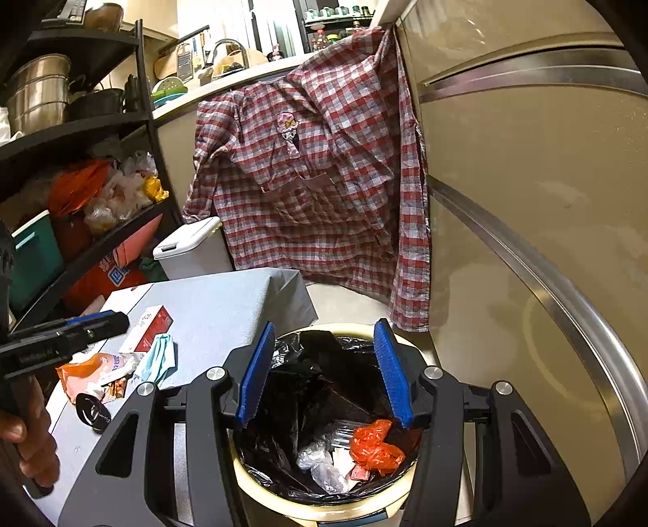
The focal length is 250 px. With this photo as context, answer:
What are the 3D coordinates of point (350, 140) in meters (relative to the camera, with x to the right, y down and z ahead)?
(0.055, -0.264, 0.477)

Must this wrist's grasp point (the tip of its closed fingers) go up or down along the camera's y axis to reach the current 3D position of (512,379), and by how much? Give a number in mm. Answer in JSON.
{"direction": "down", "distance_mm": 88}

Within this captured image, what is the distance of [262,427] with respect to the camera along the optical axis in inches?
11.84

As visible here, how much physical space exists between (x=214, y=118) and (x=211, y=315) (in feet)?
2.15

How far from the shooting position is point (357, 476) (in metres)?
0.34

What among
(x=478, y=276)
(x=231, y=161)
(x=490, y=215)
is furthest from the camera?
(x=231, y=161)

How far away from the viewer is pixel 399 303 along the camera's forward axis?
57.3 centimetres

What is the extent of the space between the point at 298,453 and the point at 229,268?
2.317 ft

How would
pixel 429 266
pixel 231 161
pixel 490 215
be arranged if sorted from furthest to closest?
pixel 231 161 → pixel 429 266 → pixel 490 215

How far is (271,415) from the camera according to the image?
318 millimetres

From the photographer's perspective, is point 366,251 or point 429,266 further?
point 366,251

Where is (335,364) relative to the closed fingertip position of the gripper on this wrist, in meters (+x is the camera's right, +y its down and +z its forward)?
(0.016, 0.102, 0.202)

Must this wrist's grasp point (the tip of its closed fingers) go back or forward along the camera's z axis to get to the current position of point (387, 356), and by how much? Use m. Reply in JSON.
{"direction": "back", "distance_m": 0.040}

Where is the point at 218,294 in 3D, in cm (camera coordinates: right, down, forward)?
(-20.4, 5.5, 45.2)

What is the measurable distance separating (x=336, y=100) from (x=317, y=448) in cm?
71.1

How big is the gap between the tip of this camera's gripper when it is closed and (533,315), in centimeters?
19.3

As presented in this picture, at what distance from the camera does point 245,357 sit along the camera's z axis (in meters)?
0.08

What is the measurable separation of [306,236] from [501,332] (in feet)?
2.42

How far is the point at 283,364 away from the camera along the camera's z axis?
0.986 ft

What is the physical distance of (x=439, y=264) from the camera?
43.2cm

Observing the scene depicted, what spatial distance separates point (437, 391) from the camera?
0.06m

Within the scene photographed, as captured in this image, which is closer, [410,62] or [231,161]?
[410,62]

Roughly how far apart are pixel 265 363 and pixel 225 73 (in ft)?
4.29

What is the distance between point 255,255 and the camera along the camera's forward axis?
0.92m

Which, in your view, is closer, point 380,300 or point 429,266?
point 429,266

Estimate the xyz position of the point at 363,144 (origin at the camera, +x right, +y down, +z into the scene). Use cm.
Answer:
(8.3, -25.2, 46.8)
